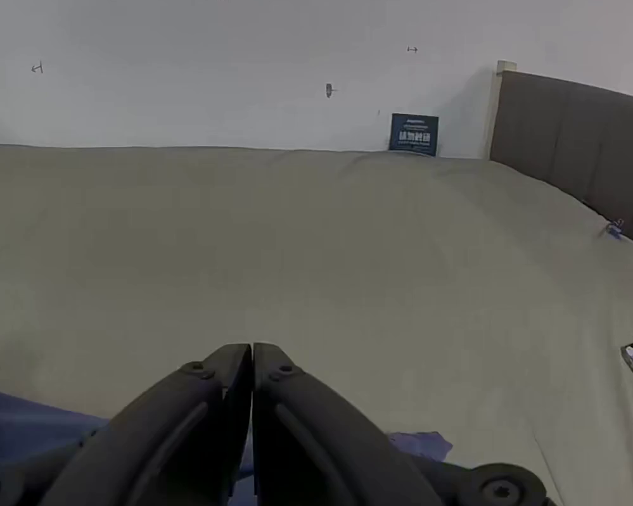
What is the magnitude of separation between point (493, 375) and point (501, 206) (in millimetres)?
486

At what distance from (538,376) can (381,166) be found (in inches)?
27.45

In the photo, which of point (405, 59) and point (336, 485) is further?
point (405, 59)

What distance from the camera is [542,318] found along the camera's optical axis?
425mm

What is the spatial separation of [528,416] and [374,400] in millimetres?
162

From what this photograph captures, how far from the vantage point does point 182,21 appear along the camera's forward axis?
845mm

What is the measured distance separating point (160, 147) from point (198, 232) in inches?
25.61

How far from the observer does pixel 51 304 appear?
33.9 centimetres

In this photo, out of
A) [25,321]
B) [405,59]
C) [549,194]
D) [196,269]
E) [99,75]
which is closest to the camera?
[25,321]

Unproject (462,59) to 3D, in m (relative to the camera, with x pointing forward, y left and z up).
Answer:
(1.046, -0.521, 0.618)

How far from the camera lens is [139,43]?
2.787ft

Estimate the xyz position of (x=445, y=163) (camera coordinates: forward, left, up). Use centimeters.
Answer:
(101.4, -39.1, 25.1)

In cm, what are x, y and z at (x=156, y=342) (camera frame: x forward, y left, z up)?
(33.5, 15.7, -9.5)

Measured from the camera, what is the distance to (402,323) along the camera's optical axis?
41.1 centimetres

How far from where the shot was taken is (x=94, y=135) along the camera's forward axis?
0.962 m

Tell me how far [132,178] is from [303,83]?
59.8 centimetres

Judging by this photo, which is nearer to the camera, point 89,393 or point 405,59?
point 89,393

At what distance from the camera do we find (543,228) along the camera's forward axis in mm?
636

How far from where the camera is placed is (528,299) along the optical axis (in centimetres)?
45.6

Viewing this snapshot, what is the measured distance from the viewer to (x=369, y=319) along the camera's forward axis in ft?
1.349

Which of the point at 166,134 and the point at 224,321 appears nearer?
the point at 224,321

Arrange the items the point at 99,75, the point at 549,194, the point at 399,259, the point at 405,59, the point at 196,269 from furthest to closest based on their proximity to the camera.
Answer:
the point at 405,59 > the point at 99,75 > the point at 549,194 > the point at 399,259 > the point at 196,269

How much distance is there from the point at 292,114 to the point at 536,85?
75.8 cm
